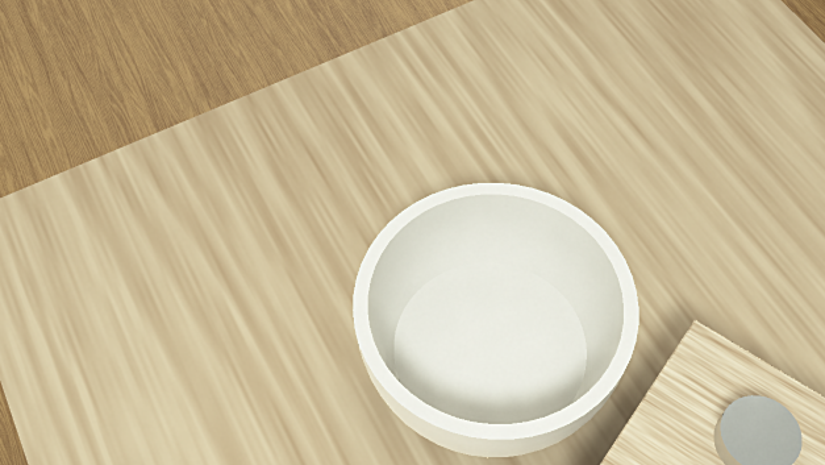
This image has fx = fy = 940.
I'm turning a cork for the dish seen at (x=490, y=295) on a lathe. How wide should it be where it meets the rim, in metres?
0.084
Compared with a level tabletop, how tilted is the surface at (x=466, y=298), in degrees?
0
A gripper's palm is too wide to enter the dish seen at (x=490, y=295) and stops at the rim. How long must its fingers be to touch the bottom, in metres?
0.037
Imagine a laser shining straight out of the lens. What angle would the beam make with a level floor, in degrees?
59
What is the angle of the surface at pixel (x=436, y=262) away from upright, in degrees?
22
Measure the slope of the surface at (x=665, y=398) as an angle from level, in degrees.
0
